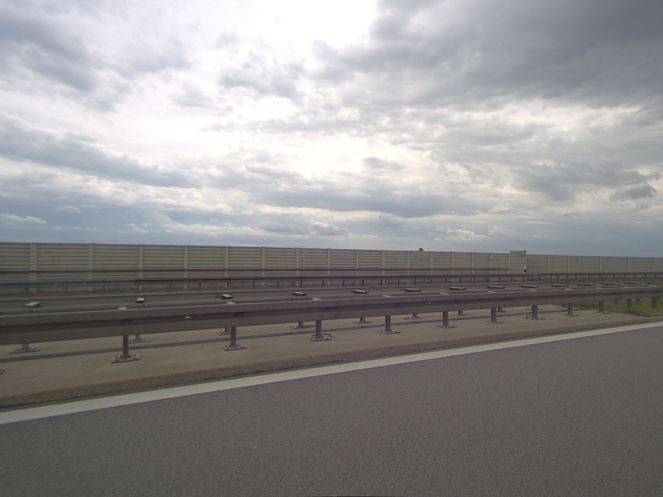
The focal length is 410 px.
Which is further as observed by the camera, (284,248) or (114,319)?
(284,248)

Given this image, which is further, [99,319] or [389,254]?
[389,254]

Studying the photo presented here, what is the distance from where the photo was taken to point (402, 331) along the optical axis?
262 inches

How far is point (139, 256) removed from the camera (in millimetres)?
20093

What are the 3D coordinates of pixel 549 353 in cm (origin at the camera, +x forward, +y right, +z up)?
(588, 325, -150)

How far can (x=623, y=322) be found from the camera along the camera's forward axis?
331 inches

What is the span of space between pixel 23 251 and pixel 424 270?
2091 centimetres

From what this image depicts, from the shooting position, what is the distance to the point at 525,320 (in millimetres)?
7900

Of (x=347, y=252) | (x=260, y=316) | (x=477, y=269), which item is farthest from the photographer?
(x=477, y=269)

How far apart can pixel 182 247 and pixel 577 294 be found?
58.1 feet

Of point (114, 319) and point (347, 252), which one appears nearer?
point (114, 319)

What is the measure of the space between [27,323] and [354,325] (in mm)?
4424

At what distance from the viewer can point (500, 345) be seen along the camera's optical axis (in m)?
6.20

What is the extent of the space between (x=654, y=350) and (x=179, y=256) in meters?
19.5

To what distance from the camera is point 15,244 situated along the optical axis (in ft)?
59.2

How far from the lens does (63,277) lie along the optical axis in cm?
1771

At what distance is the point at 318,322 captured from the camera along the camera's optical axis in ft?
24.7

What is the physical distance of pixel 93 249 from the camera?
63.2 feet

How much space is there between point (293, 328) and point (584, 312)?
7084 mm

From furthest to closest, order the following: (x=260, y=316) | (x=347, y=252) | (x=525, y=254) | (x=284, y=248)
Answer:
(x=525, y=254) → (x=347, y=252) → (x=284, y=248) → (x=260, y=316)

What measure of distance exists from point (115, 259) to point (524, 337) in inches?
729

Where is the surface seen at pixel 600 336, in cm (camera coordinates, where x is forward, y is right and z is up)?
(707, 486, -152)

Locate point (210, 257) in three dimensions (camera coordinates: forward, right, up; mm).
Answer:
(21566, -6229, -447)
